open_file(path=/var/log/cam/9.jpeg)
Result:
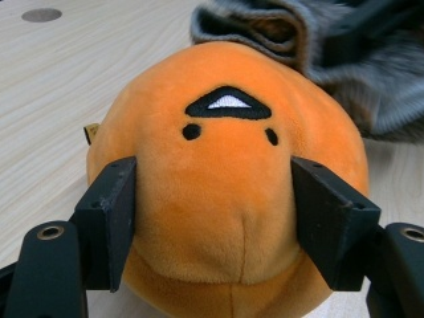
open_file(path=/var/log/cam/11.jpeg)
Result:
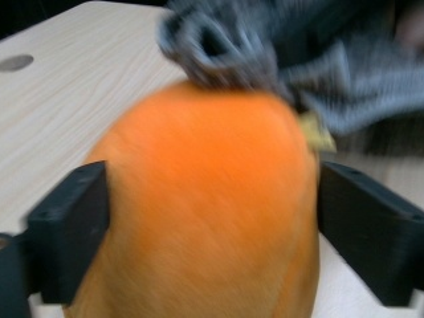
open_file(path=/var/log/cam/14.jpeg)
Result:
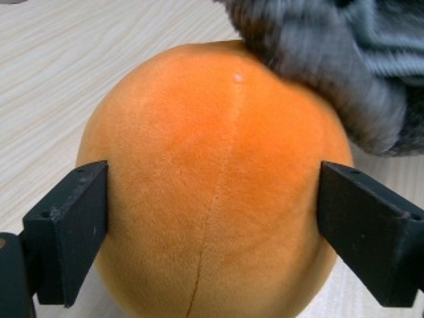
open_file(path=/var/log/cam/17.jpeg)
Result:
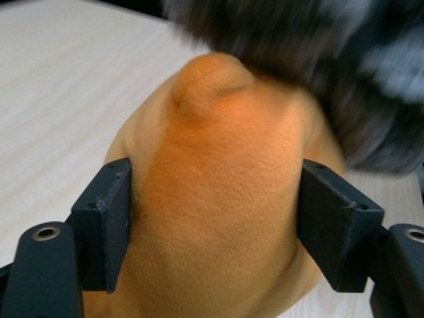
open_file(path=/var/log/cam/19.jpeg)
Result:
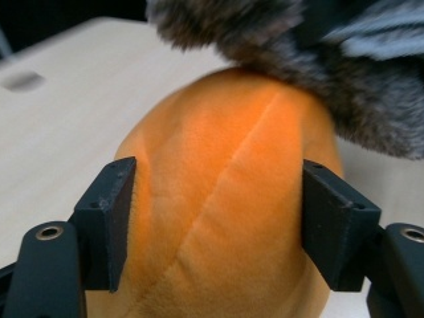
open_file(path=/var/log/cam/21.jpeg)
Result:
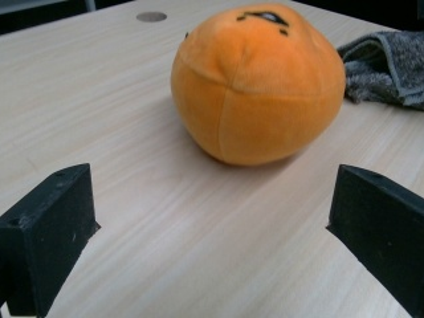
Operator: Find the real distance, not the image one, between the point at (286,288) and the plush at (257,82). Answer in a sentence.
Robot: The distance separating the point at (286,288) and the plush at (257,82) is roughly 12.0 cm.
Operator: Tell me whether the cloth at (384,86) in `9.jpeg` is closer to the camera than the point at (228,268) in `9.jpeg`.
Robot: no
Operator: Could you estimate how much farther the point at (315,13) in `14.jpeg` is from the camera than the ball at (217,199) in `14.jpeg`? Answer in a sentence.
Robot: The point at (315,13) in `14.jpeg` is more remote from the camera than the ball at (217,199) in `14.jpeg` by 2.7 cm.
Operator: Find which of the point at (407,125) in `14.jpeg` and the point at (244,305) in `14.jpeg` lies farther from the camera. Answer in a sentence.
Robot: Comparing how far the point at (407,125) in `14.jpeg` and the point at (244,305) in `14.jpeg` are from the camera, the farther is the point at (407,125) in `14.jpeg`.
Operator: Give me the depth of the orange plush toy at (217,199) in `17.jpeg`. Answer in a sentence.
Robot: In camera coordinates, the orange plush toy at (217,199) in `17.jpeg` has a depth of 8.0 cm.
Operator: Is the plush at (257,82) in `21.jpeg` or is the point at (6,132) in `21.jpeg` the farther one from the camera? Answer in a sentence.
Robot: Between the plush at (257,82) in `21.jpeg` and the point at (6,132) in `21.jpeg`, the more distant from the lens is the point at (6,132) in `21.jpeg`.
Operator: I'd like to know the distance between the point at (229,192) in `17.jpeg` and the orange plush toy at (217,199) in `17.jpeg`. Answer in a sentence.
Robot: From the point at (229,192) in `17.jpeg` to the orange plush toy at (217,199) in `17.jpeg` it is 0.4 cm.
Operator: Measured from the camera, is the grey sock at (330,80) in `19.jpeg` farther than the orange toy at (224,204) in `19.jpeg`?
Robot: yes
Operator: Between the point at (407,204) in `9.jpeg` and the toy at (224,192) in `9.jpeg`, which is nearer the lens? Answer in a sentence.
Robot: From the camera's viewpoint, the closer of the toy at (224,192) in `9.jpeg` and the point at (407,204) in `9.jpeg` is the toy at (224,192) in `9.jpeg`.
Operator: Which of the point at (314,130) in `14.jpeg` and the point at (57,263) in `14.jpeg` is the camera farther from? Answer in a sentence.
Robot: Of the point at (314,130) in `14.jpeg` and the point at (57,263) in `14.jpeg`, the more remote from the camera is the point at (314,130) in `14.jpeg`.
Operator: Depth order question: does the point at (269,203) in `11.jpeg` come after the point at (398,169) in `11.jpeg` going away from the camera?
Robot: no
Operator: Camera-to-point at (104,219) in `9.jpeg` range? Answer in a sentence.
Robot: The estimated depth of the point at (104,219) in `9.jpeg` from the camera is 6.4 cm.
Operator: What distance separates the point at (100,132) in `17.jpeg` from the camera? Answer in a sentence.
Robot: Looking through the camera, the point at (100,132) in `17.jpeg` is about 25.5 cm away.
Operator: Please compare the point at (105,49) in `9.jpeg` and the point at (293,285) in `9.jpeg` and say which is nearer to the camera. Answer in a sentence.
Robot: Between the point at (105,49) in `9.jpeg` and the point at (293,285) in `9.jpeg`, the one that comes first in depth is the point at (293,285) in `9.jpeg`.
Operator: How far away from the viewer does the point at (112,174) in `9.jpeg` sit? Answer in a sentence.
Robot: Looking through the camera, the point at (112,174) in `9.jpeg` is about 8.0 cm away.
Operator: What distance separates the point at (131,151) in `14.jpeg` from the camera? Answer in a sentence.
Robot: The camera depth at the point at (131,151) in `14.jpeg` is 8.5 cm.
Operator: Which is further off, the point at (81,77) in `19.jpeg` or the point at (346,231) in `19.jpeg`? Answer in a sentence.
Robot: Depth comparison of the point at (81,77) in `19.jpeg` and the point at (346,231) in `19.jpeg`: the farther is the point at (81,77) in `19.jpeg`.
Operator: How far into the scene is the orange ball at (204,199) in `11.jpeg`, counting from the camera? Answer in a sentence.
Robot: Looking through the camera, the orange ball at (204,199) in `11.jpeg` is about 8.6 cm away.
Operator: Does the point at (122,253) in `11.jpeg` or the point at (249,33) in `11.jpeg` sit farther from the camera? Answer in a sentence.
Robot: For the point at (122,253) in `11.jpeg` versus the point at (249,33) in `11.jpeg`, the deeper object is the point at (249,33) in `11.jpeg`.
